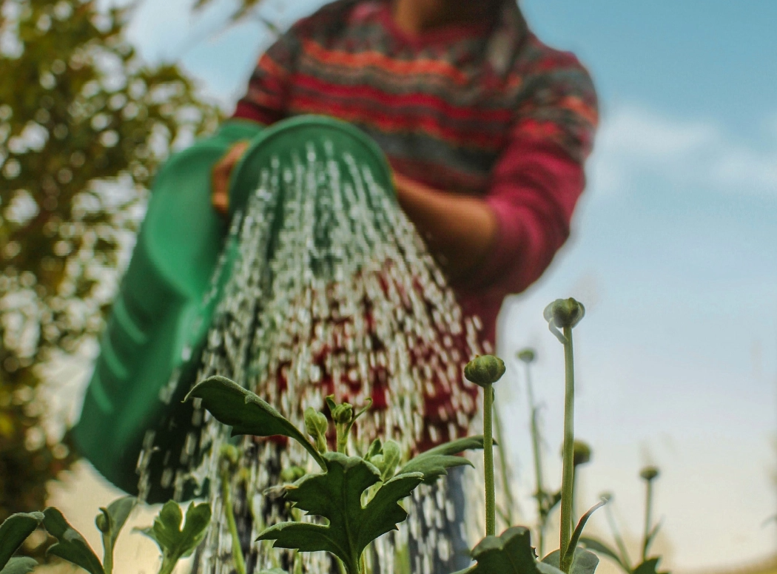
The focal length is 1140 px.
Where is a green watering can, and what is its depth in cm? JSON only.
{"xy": [182, 290], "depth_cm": 101.2}
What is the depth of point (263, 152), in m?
0.998
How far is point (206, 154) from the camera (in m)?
1.130
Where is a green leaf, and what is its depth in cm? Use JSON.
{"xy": [247, 413], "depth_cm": 49.1}
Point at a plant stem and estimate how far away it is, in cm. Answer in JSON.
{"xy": [538, 464], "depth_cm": 58.6}
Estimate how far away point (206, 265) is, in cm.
105.6
